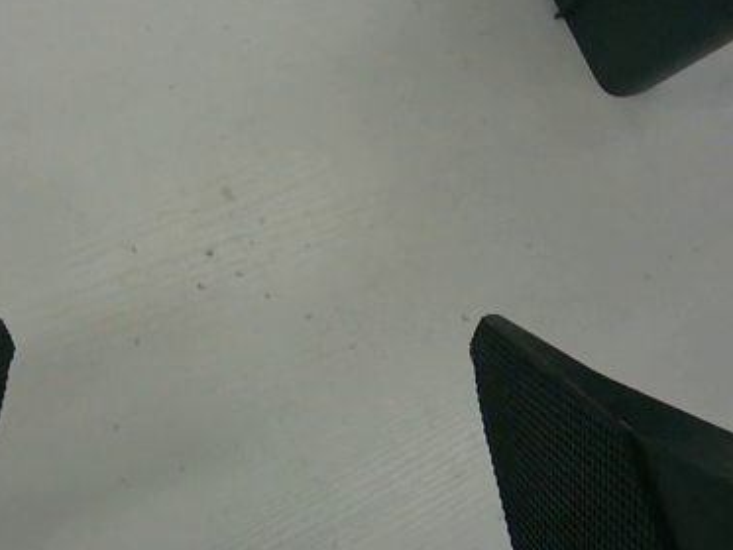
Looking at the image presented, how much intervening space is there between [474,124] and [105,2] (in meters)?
0.189

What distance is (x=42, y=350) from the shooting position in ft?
1.000

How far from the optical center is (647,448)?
0.090 m

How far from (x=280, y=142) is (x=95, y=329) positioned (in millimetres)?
120

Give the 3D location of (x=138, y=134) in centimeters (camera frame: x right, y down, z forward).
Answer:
(-10.3, -6.3, 33.5)

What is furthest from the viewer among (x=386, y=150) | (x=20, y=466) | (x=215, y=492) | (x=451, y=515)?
(x=386, y=150)

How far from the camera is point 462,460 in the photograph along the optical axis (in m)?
0.351

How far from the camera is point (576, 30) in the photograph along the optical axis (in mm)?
414

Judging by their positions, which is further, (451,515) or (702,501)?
(451,515)

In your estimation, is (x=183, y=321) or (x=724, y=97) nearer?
(x=183, y=321)

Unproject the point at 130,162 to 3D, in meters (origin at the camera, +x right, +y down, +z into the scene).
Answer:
(-0.105, -0.050, 0.331)

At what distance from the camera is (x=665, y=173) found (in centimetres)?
41.7

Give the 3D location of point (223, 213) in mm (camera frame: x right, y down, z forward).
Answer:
(-65, -28, 340)

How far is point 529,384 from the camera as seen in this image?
0.123 metres

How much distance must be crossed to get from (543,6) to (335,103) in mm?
134

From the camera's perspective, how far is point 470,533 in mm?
345

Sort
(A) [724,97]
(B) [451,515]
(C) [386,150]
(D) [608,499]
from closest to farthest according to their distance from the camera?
(D) [608,499]
(B) [451,515]
(C) [386,150]
(A) [724,97]

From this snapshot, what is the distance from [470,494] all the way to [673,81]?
249 mm

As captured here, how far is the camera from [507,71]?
401 mm

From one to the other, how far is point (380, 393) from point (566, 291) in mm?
108

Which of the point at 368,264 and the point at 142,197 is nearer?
the point at 142,197

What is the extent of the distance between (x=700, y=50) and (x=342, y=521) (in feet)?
0.875

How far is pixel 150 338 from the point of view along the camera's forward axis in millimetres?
319
